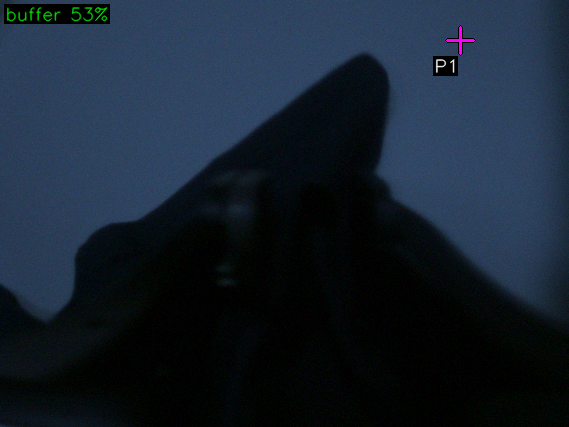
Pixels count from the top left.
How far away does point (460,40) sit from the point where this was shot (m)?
0.103 m.

